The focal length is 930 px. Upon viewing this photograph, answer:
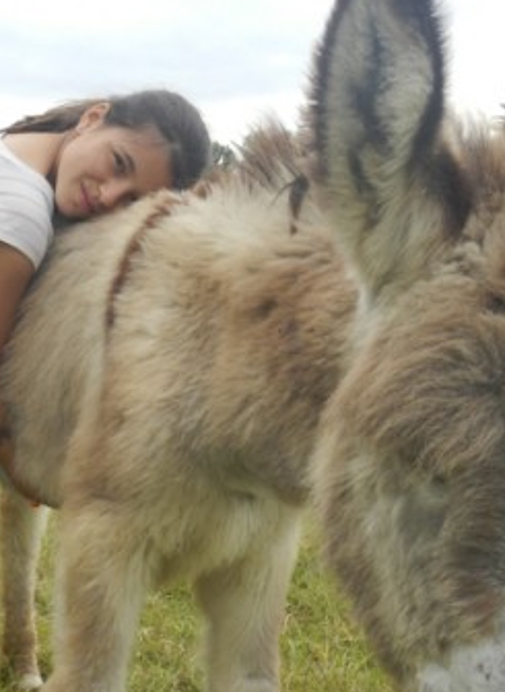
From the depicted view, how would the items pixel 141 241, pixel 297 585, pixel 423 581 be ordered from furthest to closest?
pixel 297 585 > pixel 141 241 > pixel 423 581

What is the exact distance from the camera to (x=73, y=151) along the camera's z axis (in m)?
2.72

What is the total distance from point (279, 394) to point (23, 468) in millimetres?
1032

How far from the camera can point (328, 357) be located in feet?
6.44

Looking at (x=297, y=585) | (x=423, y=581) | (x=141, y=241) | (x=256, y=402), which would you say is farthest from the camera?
(x=297, y=585)

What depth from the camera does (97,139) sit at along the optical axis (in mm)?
2716

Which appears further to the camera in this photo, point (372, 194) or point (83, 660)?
point (83, 660)

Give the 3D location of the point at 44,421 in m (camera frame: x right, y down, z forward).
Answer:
(-0.61, 0.22, 2.69)

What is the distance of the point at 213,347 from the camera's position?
7.28 feet

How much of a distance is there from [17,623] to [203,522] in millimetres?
1622

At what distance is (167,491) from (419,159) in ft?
3.22

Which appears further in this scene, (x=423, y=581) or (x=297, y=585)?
(x=297, y=585)

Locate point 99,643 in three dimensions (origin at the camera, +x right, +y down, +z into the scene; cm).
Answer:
(-38, 74, 226)

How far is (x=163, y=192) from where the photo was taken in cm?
269

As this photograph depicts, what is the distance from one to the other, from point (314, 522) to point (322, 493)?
0.70ft

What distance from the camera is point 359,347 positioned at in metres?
1.87

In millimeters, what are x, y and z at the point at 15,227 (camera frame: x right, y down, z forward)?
(-601, -299, 2377)

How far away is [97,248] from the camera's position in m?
2.70

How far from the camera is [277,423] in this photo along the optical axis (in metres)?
2.06

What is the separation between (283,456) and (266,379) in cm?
18

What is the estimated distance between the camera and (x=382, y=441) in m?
1.70

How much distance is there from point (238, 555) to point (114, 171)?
1.17 meters
